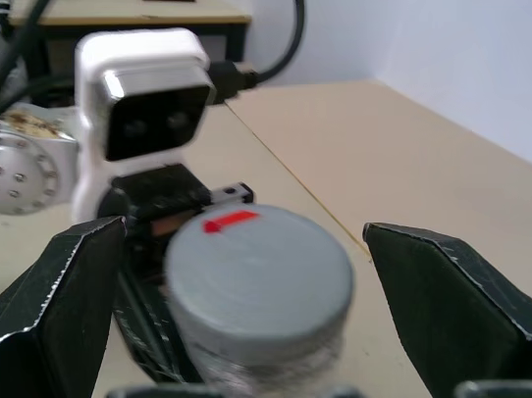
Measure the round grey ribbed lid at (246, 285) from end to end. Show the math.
True size: about 4.3 cm
Edge pixels: (168, 285), (351, 285)
Apparent size = 351 - 168 = 183 px
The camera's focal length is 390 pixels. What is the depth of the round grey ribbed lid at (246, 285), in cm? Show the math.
Depth = focal length * true size / apparent size = 390 * 4.3 / 183 = 9.2 cm
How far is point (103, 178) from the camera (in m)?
0.166
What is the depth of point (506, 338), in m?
0.058
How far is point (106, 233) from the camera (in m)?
0.085
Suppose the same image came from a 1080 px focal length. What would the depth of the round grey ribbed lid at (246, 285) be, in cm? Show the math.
Depth = focal length * true size / apparent size = 1080 * 4.3 / 183 = 25.4 cm
